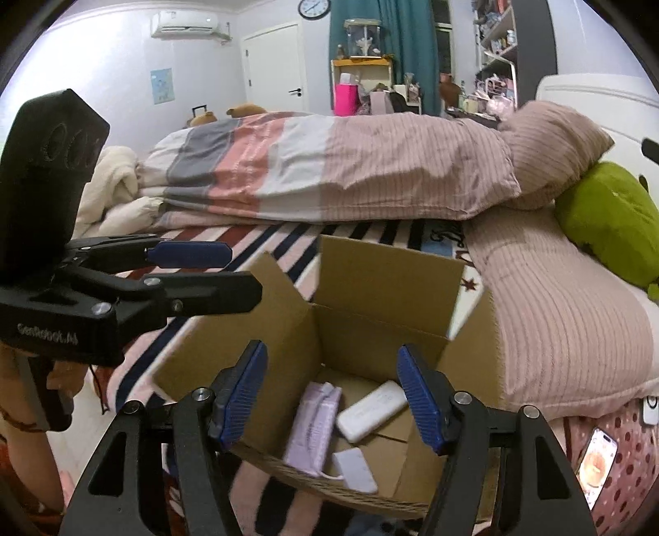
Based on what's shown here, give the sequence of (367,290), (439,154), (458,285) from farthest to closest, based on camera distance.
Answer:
(439,154)
(367,290)
(458,285)

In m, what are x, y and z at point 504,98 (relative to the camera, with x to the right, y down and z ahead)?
(1.076, -1.117, 0.951)

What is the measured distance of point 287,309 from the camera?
0.738ft

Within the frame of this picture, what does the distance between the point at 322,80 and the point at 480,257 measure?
300.5 cm

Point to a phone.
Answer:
(597, 461)

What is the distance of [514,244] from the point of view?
370 mm

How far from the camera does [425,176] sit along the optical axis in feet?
1.45

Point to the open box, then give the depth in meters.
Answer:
(387,297), 0.217 meters

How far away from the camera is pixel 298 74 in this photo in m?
2.33

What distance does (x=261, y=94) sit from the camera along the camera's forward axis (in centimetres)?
263.4

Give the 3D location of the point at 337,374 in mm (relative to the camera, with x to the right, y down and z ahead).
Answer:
(11, 110, 288)

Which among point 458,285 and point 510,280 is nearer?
point 458,285

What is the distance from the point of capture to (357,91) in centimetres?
208.0

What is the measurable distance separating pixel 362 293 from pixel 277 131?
0.63 metres

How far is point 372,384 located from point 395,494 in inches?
5.20

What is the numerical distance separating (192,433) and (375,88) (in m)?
2.99

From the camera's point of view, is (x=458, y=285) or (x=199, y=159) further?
(x=199, y=159)

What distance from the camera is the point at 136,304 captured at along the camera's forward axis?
0.08 metres

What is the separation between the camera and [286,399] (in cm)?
22.5
